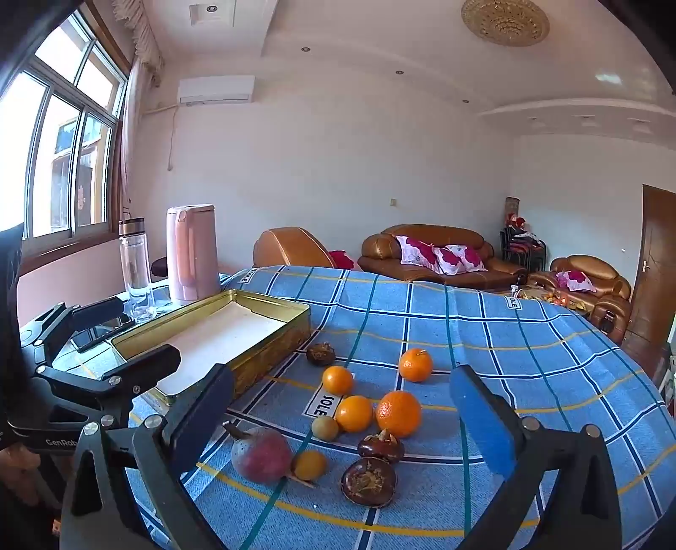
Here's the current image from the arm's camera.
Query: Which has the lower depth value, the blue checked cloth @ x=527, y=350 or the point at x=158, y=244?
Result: The blue checked cloth @ x=527, y=350.
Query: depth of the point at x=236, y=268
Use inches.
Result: 99.7 in.
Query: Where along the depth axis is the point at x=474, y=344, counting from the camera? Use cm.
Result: 39.9 cm.
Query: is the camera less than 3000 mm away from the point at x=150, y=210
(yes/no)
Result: Yes.
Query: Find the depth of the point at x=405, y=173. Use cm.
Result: 290.9 cm.
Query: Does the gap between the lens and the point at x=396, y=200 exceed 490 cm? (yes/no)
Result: No.
